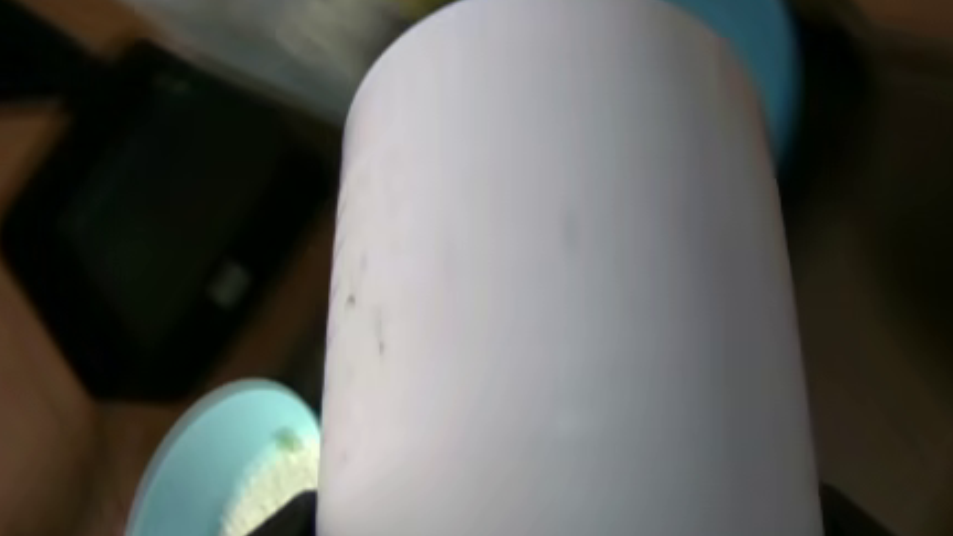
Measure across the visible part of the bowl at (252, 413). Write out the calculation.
True size ≈ 4.6 cm
Edge pixels: (151, 459), (223, 518)
Size in the image = sqrt((223 - 151)^2 + (518 - 459)^2) = 93 px
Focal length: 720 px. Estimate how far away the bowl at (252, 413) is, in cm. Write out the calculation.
Distance from the camera = focal length * true size / size in the image = 720 * 4.6 / 93 = 35.6 cm
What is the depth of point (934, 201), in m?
0.25
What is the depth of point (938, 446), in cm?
22.6
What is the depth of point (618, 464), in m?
0.07
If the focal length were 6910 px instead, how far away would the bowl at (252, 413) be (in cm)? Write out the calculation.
Distance from the camera = focal length * true size / size in the image = 6910 * 4.6 / 93 = 341.8 cm
